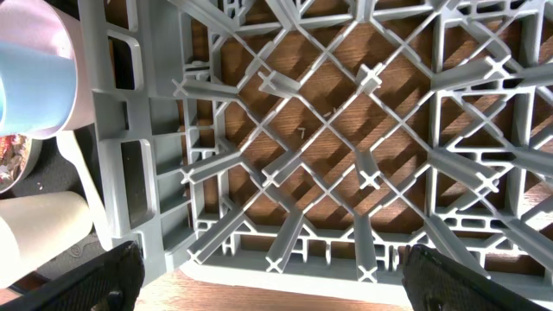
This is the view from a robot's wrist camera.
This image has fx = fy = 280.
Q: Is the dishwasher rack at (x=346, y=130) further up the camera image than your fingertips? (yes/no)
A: Yes
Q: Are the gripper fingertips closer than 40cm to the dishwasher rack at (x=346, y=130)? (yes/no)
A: Yes
